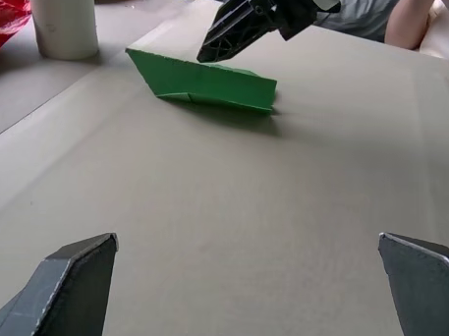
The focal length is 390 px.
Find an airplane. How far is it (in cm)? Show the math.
Location: (200, 81)
Endpoints: (137, 69), (274, 100)
Span in pixels = sqrt((274 - 137)^2 + (100 - 69)^2) = 140 px
True span ≈ 12.9 cm
Distance from the camera = focal length * true span / span in pixels = 390 * 12.9 / 140 = 35.9 cm
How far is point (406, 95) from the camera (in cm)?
45.4
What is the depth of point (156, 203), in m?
0.266
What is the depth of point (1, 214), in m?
0.242
